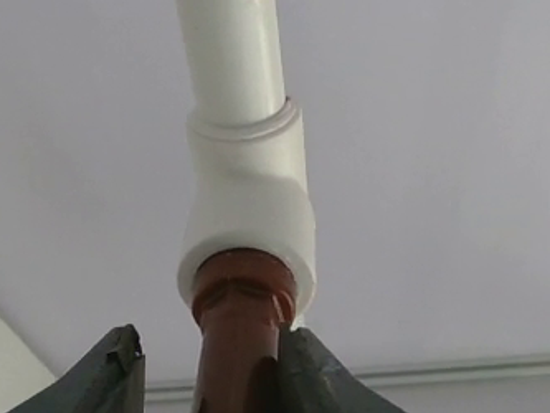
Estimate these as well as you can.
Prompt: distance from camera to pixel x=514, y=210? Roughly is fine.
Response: about 68 centimetres

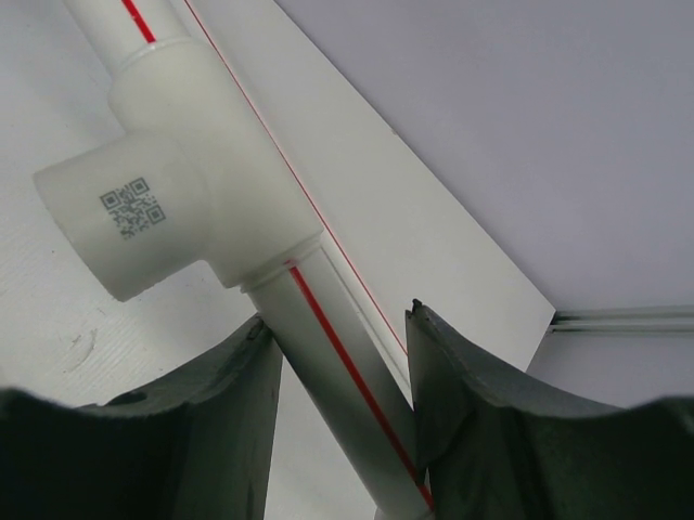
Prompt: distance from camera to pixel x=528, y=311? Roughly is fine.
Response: about 69 centimetres

